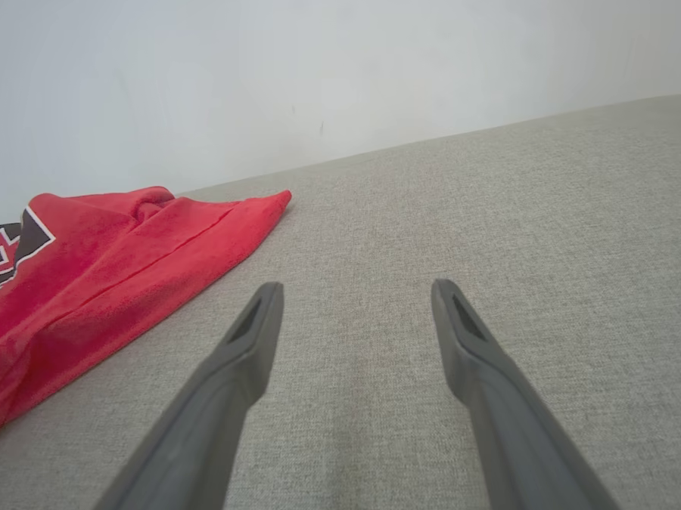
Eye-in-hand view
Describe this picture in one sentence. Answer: Two grey gripper fingers point over a grey, fabric-like surface, with a red cloth item with black and white markings lying at the left and a pale wall behind.
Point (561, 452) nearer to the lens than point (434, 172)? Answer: Yes.
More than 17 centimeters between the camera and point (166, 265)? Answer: Yes.
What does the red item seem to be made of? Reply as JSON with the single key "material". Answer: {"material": "soft fabric"}
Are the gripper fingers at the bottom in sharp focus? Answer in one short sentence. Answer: No, they look a little soft and blurred.
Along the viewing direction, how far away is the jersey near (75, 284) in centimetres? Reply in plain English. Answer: The camera is separated from the jersey near (75, 284) by 23.9 centimeters.
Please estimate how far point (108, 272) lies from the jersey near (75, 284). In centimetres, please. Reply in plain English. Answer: Measured in 3D, the distance from point (108, 272) to the jersey near (75, 284) is 1.9 centimeters.
